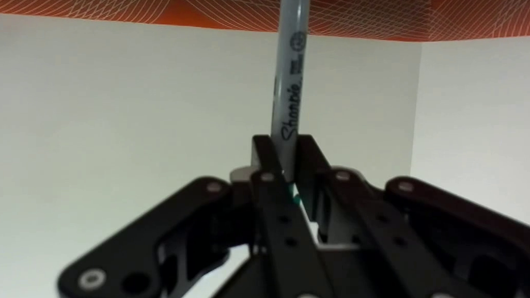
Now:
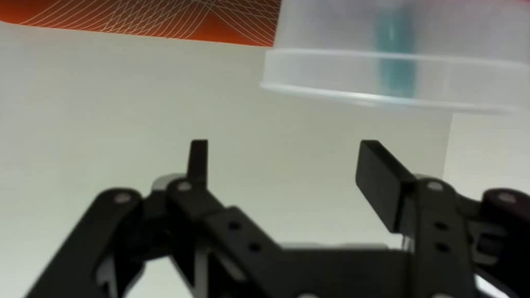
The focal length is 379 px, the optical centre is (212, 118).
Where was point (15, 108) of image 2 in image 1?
out of view
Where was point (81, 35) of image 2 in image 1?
[47, 23]
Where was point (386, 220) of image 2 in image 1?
on the gripper
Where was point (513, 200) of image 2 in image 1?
on the gripper
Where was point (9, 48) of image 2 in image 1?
out of view
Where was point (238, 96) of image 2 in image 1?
[208, 82]
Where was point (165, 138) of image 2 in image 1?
[137, 126]
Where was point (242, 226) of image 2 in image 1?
on the gripper
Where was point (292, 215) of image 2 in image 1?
hidden
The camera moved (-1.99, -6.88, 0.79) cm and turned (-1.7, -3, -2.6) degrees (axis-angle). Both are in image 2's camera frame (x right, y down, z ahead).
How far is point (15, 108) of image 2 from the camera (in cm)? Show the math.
Match in image 1: out of view, so can't triangulate
Depth by eye ~ 86.8 cm
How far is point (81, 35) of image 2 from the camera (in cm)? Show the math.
Match in image 1: (47, 23)
Lens distortion: small
Without the rotation = (47, 23) rotated by (1.7, 3, 2.6) degrees = (74, 6)
Shift in y = 6 - 35 = -29 px
Pixels from centre = 6 - 118 = -112 px
Depth = (focal length * move down - pixels from centre * move ahead) / shift = (379 * (-6.88) - (-112) * 0.79) / (-29) = (-2607.52 - (-88.48)) / (-29) = -2519.04 / (-29) = 86.9 cm
